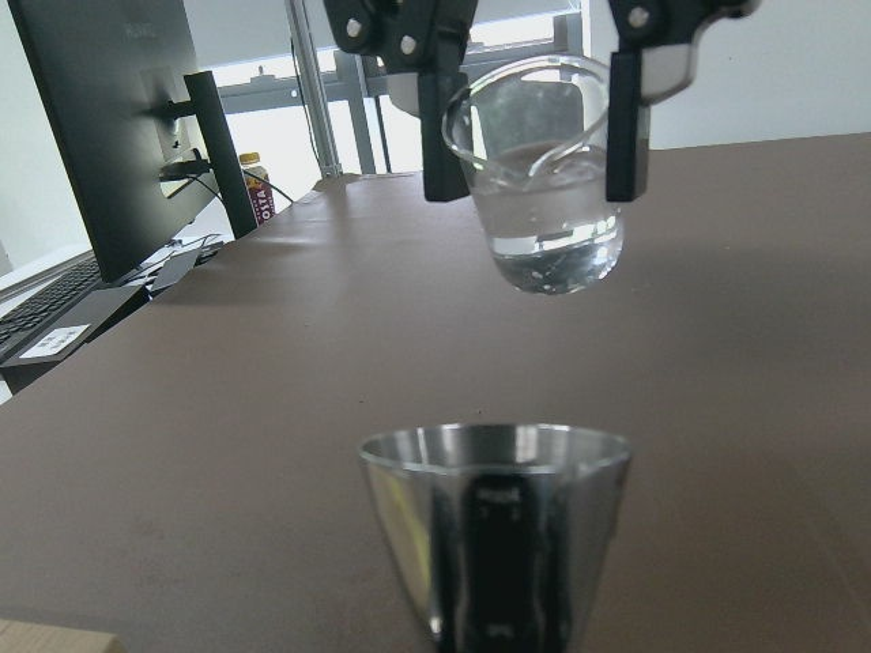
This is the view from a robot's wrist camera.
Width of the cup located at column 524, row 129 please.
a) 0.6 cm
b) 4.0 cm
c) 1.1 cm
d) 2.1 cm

b

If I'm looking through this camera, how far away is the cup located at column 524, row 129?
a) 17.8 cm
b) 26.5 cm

a

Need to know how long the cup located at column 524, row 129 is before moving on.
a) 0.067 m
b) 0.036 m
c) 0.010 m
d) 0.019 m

a

